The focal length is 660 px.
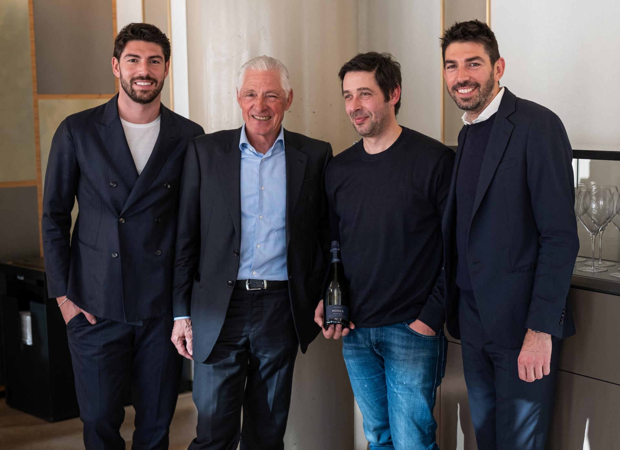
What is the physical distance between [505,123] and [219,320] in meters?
1.23

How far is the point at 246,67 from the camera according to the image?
8.34 ft

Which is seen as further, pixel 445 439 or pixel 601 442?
pixel 445 439

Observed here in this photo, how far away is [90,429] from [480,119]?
75.7 inches

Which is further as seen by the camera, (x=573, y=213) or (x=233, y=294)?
(x=233, y=294)

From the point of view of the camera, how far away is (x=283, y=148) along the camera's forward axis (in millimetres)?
2604

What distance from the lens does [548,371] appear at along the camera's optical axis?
6.75 ft

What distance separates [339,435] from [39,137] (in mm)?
2809

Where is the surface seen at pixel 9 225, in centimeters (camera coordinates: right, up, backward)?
(-201, 0, -439)

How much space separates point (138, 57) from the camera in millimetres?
2523

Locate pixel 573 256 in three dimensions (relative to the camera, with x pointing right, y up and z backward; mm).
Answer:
(803, -98, -2002)

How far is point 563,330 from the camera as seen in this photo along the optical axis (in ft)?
7.13

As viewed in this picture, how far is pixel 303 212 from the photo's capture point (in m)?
2.55

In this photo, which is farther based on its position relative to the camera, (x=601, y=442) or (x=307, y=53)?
(x=307, y=53)

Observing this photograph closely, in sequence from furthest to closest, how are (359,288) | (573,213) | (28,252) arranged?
(28,252)
(359,288)
(573,213)

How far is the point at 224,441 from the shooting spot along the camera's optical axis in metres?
2.58

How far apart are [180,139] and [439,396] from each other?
5.12ft

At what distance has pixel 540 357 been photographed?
205 centimetres

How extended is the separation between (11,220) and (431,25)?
3.02m

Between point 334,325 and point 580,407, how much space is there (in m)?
0.93

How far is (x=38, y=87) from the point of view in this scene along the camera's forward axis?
4.37m

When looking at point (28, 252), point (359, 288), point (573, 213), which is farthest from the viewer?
point (28, 252)

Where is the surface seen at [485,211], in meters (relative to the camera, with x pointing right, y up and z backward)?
(0.57, 0.04, -2.13)
